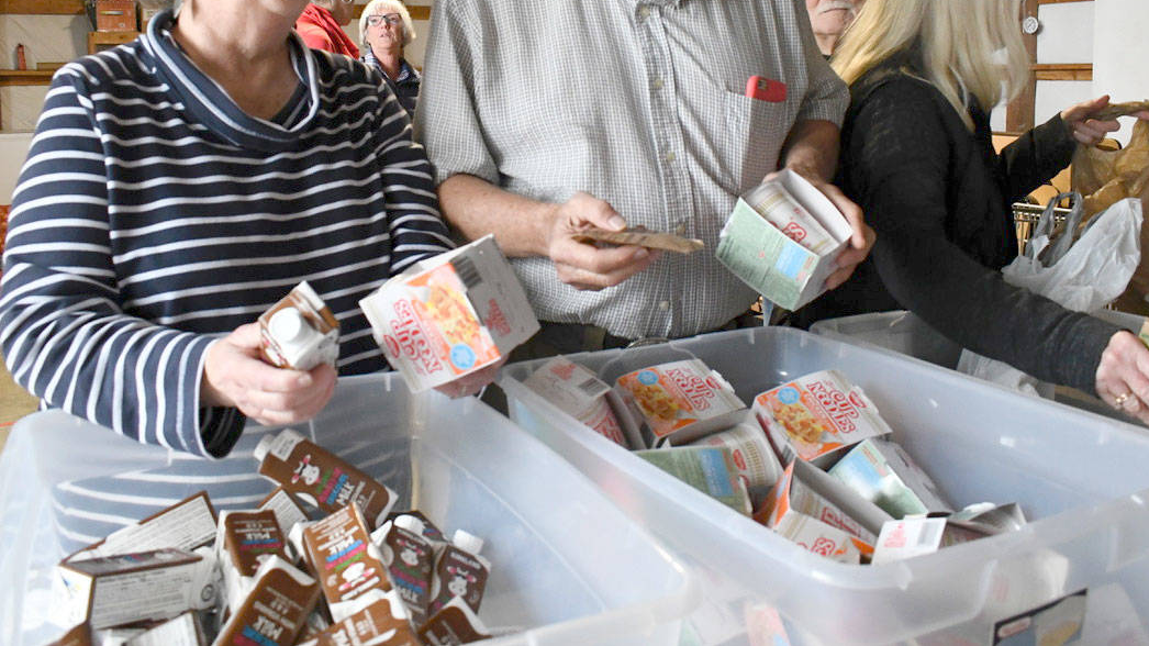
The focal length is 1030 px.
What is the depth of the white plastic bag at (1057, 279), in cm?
149.7
